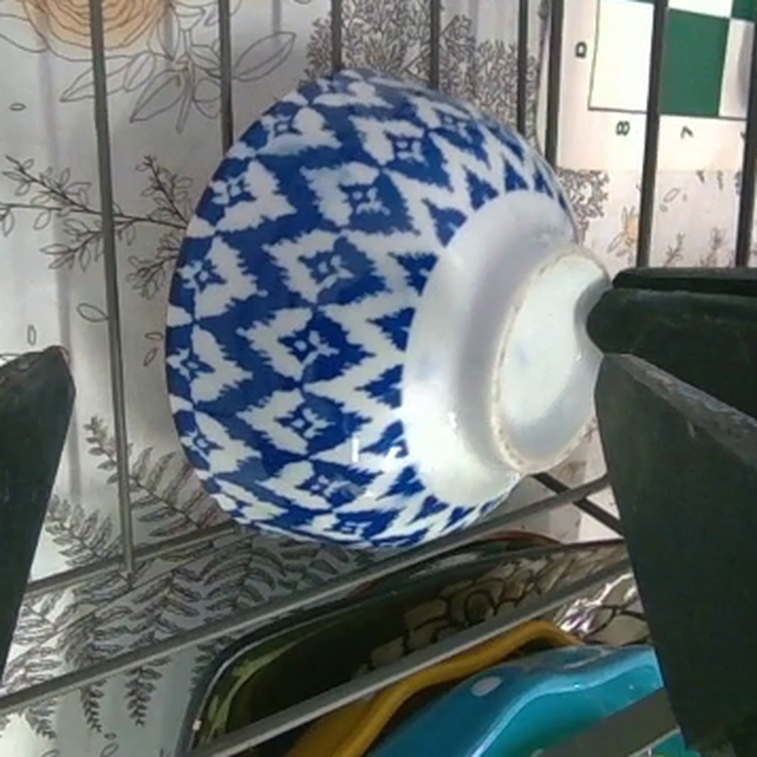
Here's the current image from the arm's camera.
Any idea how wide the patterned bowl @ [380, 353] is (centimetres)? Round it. Best guess: 9 cm.
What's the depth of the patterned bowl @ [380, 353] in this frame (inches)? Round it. The camera is 7 in from the patterned bowl @ [380, 353].
